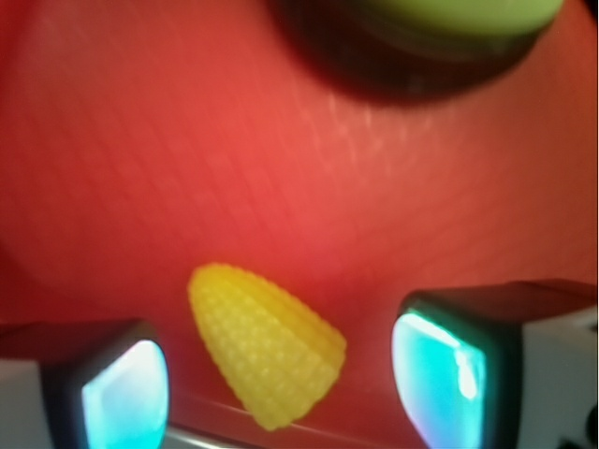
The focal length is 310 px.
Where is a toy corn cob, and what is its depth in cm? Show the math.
Pixel: (279, 355)
Edges: (197, 271), (319, 399)
Span in pixels = sqrt((319 - 197)**2 + (399 - 271)**2) = 177 px
Physical span ~ 4.3 cm
Depth = focal length * physical span / span in pixels = 310 * 4.3 / 177 = 7.5 cm
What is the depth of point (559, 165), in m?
0.092
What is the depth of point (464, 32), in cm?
6.1
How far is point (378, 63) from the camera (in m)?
0.081
